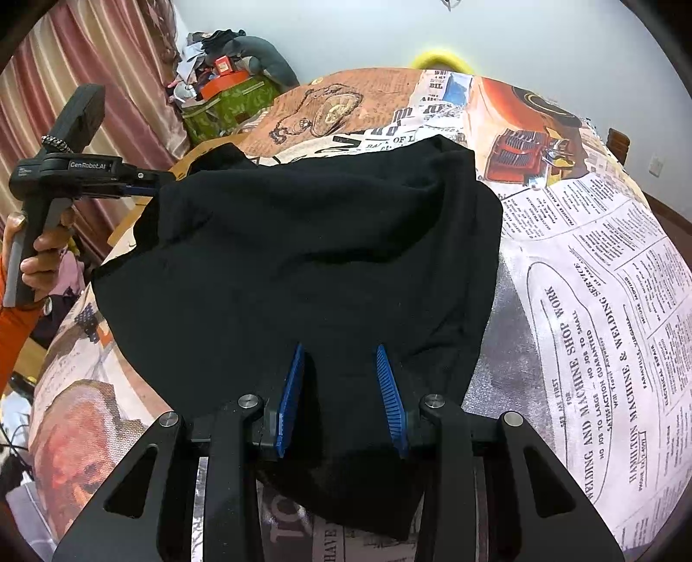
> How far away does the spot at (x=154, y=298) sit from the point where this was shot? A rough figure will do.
approx. 15 cm
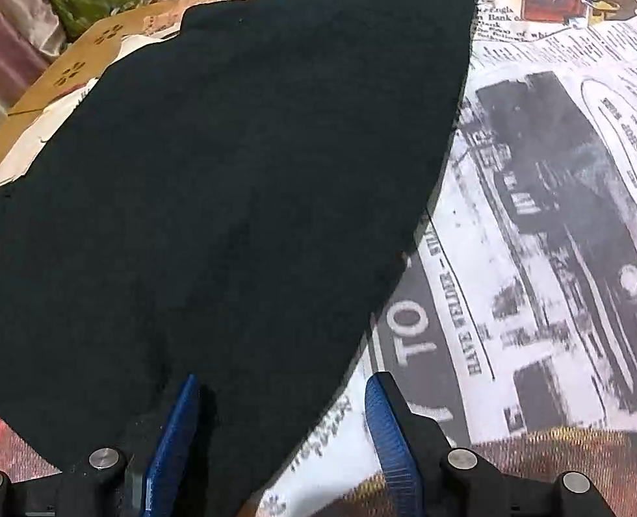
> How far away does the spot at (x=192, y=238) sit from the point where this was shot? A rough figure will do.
approx. 16 cm
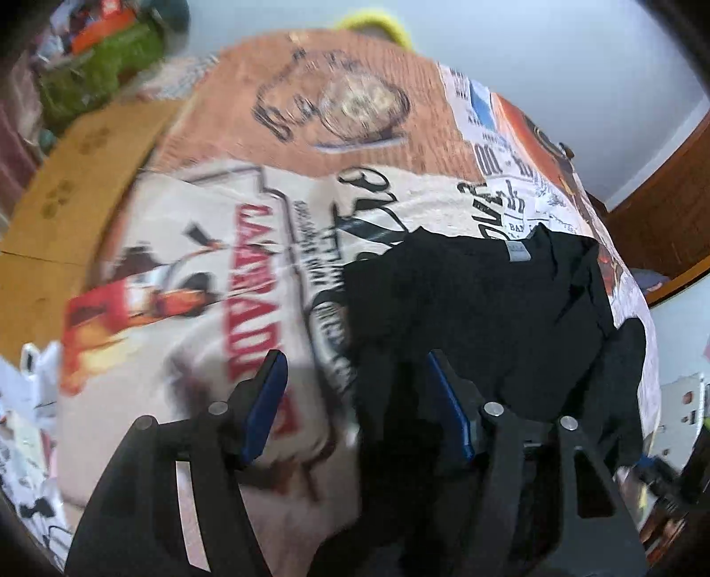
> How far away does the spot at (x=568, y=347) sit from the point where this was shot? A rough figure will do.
approx. 17 cm
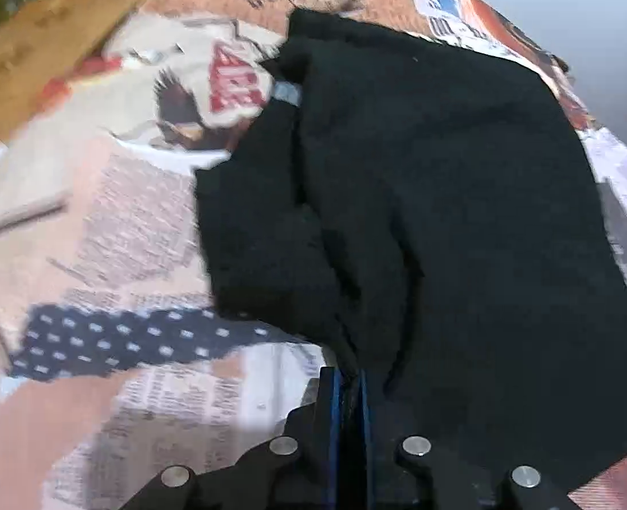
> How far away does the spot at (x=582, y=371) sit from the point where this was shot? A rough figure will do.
approx. 15 cm
